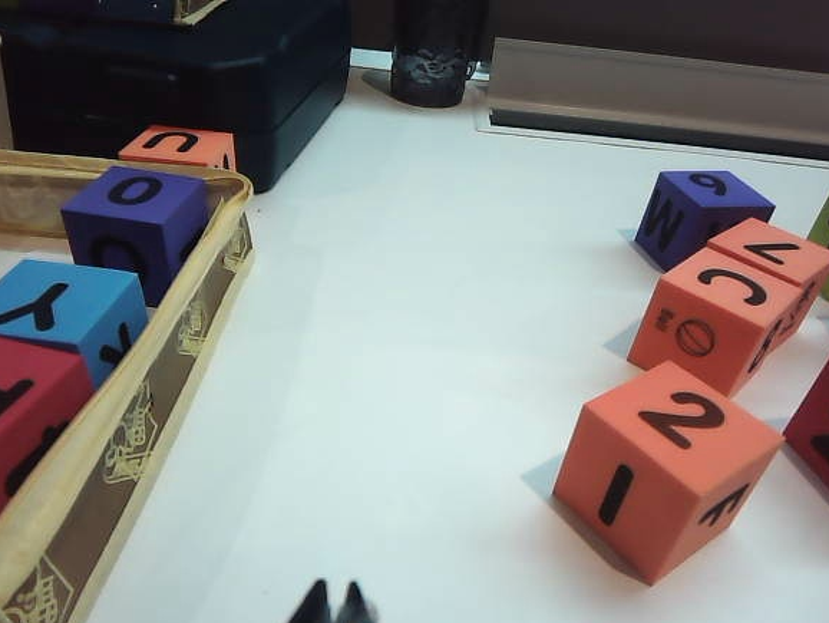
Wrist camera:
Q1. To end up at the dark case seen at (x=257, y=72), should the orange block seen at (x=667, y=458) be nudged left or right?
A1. left

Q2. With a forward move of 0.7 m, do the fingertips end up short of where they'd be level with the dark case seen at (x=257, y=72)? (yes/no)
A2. no

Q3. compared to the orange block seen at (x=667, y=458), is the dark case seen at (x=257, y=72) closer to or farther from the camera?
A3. farther

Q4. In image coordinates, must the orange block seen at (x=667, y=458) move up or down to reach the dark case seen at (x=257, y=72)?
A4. up

